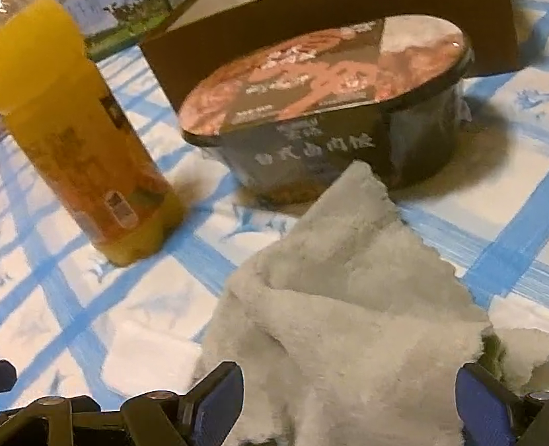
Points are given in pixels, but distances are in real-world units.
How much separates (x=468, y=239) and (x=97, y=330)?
276 mm

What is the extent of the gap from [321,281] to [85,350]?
0.643 ft

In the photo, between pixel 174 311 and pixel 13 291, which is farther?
pixel 13 291

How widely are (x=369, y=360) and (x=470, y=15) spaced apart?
0.302 meters

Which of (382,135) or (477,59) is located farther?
(477,59)

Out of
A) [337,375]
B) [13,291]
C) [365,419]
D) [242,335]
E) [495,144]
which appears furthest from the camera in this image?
[13,291]

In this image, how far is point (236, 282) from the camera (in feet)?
0.943

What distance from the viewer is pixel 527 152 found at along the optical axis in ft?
1.012

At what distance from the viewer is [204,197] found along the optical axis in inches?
16.81

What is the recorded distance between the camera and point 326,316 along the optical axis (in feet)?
0.785

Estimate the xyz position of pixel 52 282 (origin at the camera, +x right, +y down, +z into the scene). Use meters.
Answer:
(-0.214, 0.053, 0.438)

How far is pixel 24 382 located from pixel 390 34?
1.273ft

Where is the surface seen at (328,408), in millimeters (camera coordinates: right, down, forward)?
(22, 81, 206)

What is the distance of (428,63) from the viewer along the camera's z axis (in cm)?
28.0

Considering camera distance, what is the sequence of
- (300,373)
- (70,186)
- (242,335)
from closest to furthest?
(300,373) < (242,335) < (70,186)

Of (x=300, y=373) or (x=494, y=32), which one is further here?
(x=494, y=32)

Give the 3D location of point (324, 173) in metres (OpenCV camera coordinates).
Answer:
(0.034, -0.034, 0.334)

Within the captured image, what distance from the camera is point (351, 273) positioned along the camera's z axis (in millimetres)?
281

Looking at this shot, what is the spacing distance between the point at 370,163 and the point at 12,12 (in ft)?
0.925

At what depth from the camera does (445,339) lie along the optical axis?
0.185m

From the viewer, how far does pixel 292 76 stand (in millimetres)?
330

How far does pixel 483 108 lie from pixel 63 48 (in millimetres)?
324

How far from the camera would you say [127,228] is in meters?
0.391
